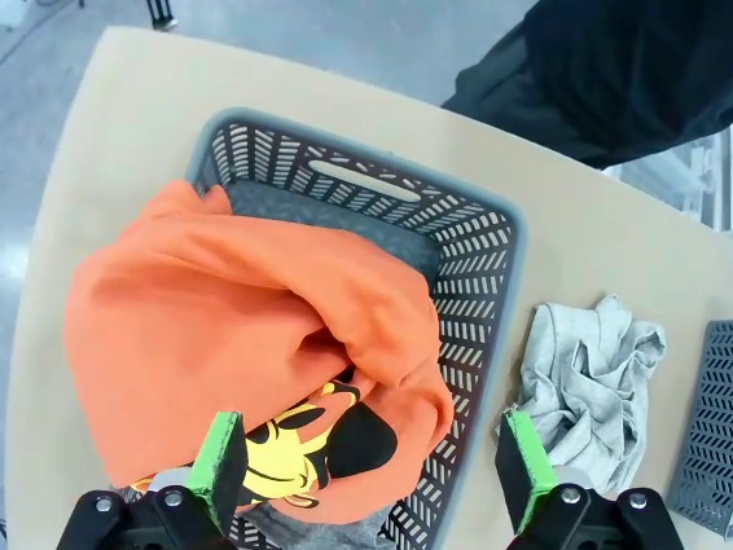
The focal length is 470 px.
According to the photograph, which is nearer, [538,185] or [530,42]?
[538,185]

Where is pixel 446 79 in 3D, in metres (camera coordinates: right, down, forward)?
(0.253, -0.613, 1.376)

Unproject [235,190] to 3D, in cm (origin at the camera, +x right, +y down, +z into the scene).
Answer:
(-11.0, -7.1, 38.0)

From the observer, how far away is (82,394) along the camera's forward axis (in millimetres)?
184

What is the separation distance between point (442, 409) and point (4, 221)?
137.5 cm

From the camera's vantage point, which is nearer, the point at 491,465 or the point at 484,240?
the point at 484,240

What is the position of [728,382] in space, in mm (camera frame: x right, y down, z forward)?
(475, 143, 474)

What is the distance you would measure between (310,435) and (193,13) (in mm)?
1413

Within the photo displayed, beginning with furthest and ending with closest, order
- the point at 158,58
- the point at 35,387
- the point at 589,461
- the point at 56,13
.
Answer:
the point at 56,13, the point at 589,461, the point at 158,58, the point at 35,387

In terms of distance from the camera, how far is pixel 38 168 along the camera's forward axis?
1096mm

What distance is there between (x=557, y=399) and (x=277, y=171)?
1.091 feet

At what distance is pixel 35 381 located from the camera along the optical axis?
1.097ft

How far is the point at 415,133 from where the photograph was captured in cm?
43.2

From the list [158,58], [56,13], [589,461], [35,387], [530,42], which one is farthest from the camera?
[56,13]

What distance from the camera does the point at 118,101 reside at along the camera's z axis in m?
0.361

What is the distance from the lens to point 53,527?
1.075 feet

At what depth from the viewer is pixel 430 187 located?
0.308m

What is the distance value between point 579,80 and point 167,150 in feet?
1.671

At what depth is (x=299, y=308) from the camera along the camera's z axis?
0.722 feet

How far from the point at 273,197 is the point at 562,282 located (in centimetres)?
30.6

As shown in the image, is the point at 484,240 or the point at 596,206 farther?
the point at 596,206

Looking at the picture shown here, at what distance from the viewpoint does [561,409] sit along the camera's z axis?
1.390ft

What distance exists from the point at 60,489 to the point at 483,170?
51.2cm
